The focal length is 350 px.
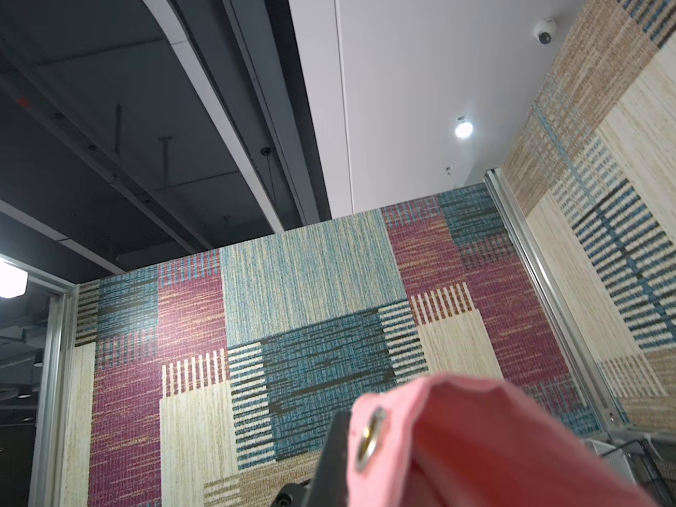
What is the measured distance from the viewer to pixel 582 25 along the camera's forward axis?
0.469 m

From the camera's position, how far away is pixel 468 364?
0.715 meters

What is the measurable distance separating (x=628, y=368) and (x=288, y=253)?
2.239ft

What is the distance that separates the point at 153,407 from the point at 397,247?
594 mm

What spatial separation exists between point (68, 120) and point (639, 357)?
9.282 feet

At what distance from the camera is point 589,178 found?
54.3 centimetres

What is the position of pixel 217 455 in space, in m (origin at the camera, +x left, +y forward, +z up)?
(0.226, 0.699, -0.358)

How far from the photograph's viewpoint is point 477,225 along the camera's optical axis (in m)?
0.816

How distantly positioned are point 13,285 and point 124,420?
12.24 inches

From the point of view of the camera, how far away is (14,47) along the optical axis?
214.6 cm

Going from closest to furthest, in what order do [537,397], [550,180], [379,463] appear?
[379,463], [550,180], [537,397]

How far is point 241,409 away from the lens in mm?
724

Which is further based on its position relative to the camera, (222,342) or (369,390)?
(222,342)

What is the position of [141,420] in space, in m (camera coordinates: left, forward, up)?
(0.385, 0.733, -0.306)

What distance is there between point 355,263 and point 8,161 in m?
2.839

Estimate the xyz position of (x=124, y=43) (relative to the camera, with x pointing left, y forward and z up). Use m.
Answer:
(1.360, 2.247, 1.266)

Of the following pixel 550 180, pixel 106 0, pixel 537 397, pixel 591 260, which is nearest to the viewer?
pixel 591 260

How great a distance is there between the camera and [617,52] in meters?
0.432

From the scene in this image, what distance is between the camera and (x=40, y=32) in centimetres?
209.8

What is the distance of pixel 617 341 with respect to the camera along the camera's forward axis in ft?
1.930

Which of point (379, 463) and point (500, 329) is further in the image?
point (500, 329)

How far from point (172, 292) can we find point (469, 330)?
658 millimetres

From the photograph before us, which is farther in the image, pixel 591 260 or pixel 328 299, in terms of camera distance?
pixel 328 299
